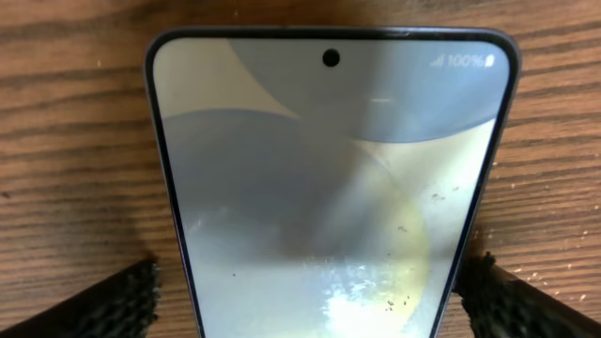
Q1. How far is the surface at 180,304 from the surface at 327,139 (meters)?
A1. 0.077 meters.

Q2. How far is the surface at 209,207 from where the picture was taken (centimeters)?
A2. 7.8 centimeters.

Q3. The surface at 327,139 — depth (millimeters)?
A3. 70 millimeters.

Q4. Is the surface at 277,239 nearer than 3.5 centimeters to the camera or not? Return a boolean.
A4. False

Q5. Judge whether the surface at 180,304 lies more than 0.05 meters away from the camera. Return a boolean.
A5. True

